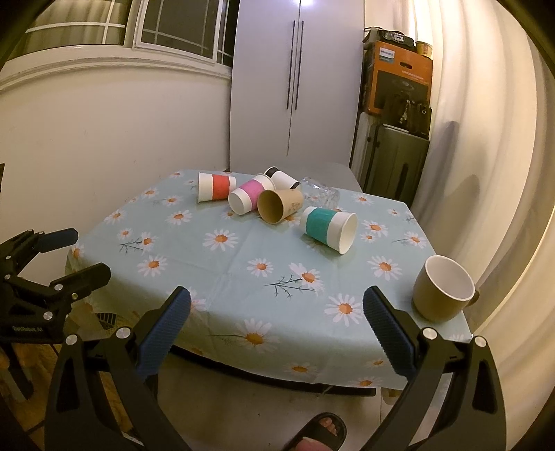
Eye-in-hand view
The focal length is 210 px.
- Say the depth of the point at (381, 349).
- about 21.7 cm
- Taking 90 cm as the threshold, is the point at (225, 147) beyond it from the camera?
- yes
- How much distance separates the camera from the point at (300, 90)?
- about 133.7 cm
